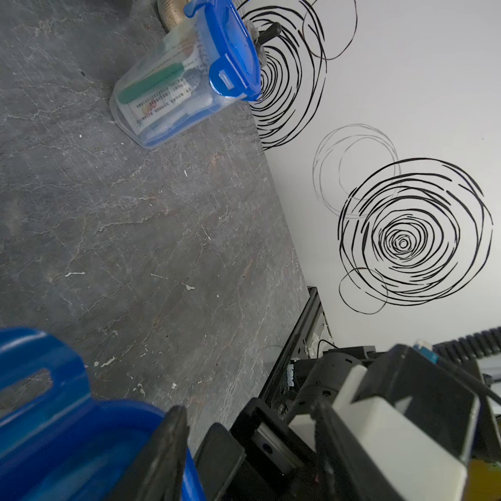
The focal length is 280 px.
- The closed container at (168, 96), relative to the gripper: left side or right side?
Options: left | right
- left
- How far away along the pointing direction is the closed container at (168, 96) from the gripper fingertips?
Options: 24.4 centimeters | 12.5 centimeters
- 24.4 centimeters
- Vertically, in the gripper's view, how far is the closed container at (168, 96) from the jaws' center line?
Options: up: 9.3 centimeters | down: 9.3 centimeters
- up: 9.3 centimeters
